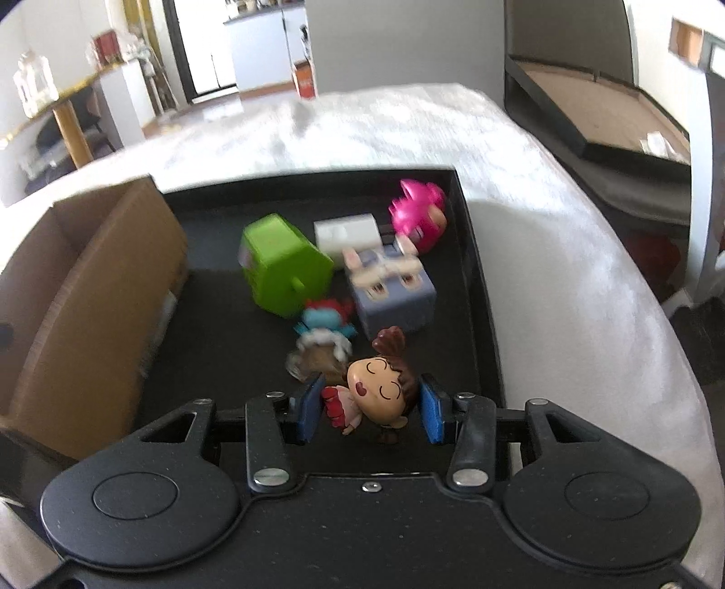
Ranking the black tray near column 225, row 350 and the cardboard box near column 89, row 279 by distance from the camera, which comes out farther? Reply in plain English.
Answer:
When the black tray near column 225, row 350 and the cardboard box near column 89, row 279 are compared by camera distance, the farther is the black tray.
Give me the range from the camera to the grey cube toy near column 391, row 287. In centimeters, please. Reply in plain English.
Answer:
Along the camera's viewing axis, the grey cube toy near column 391, row 287 is 17.5 cm out.
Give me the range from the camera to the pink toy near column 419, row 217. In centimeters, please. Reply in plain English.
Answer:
The z-distance from the camera to the pink toy near column 419, row 217 is 22.0 cm.
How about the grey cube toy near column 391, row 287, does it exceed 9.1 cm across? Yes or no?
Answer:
No.
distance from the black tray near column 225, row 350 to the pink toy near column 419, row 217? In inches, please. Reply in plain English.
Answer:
The Euclidean distance from the black tray near column 225, row 350 to the pink toy near column 419, row 217 measures 6.0 in.
